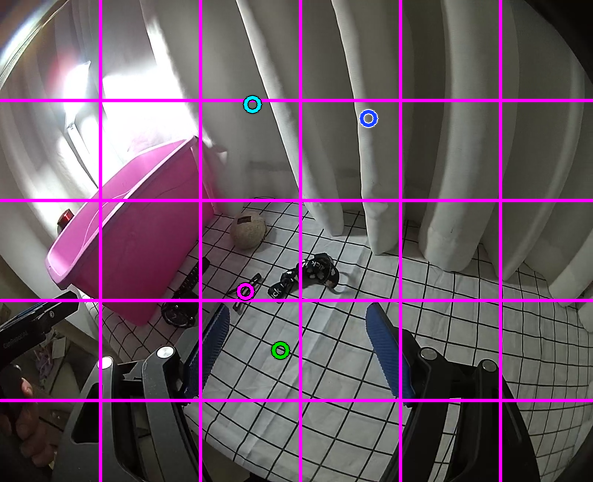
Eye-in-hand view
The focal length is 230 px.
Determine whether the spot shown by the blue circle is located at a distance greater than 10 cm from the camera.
Yep
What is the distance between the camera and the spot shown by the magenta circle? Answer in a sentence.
In this image, the depth of the spot shown by the magenta circle is roughly 34.5 cm.
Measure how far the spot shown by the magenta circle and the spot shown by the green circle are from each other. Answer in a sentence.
The straight-line distance between the spot shown by the magenta circle and the spot shown by the green circle is 11.4 cm.
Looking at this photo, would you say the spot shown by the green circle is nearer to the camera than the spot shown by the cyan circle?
Yep
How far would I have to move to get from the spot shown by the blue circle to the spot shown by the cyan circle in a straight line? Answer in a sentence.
The 3D distance between the spot shown by the blue circle and the spot shown by the cyan circle comes to 23.6 cm.
